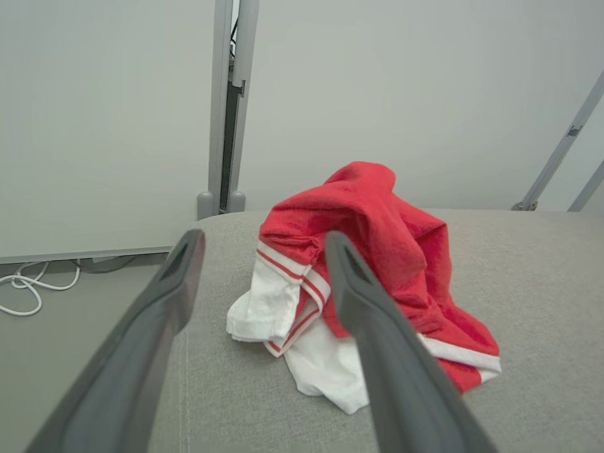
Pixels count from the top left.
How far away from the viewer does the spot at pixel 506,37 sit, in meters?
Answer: 0.754 meters
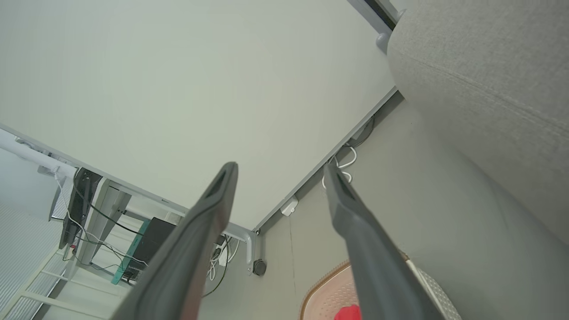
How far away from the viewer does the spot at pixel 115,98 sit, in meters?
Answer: 0.665 meters
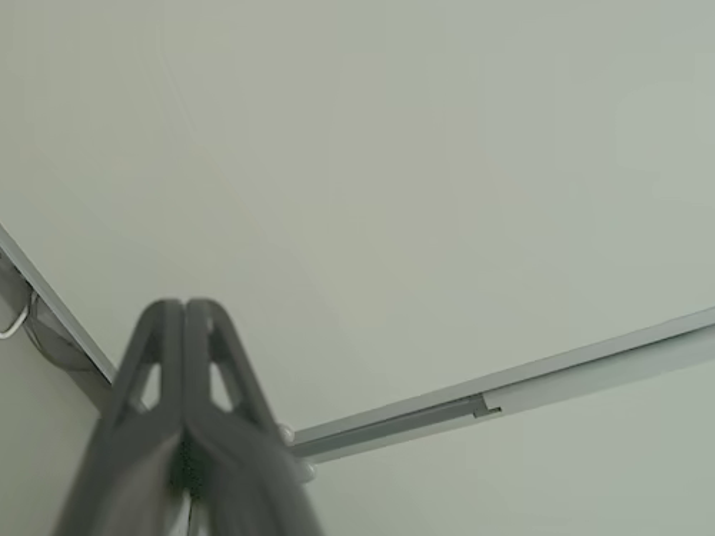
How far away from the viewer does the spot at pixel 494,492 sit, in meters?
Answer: 1.054 meters
